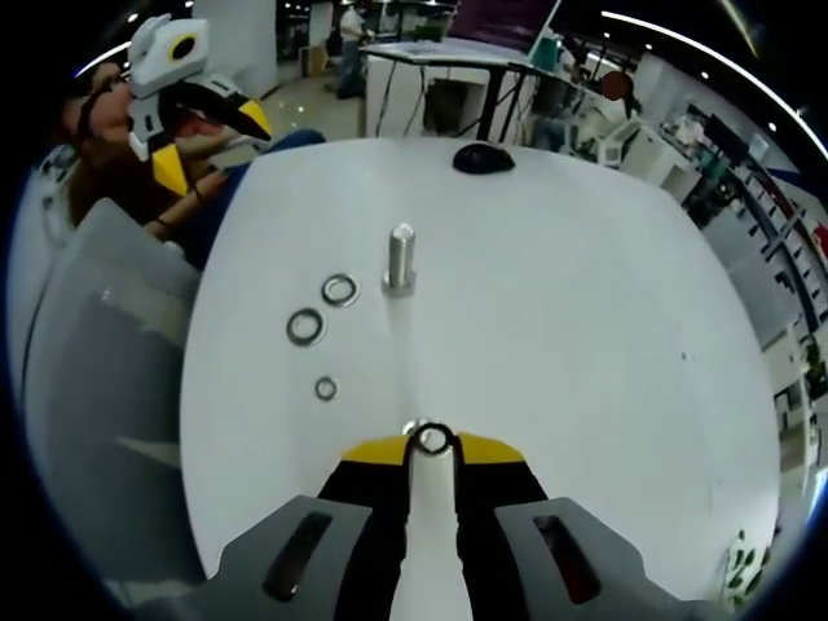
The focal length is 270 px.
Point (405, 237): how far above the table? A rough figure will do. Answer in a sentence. Its height is 3 inches.
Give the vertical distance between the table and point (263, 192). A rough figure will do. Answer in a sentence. It's 0 inches up.
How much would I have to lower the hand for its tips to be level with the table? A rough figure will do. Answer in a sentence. The tips are 3 inches up.
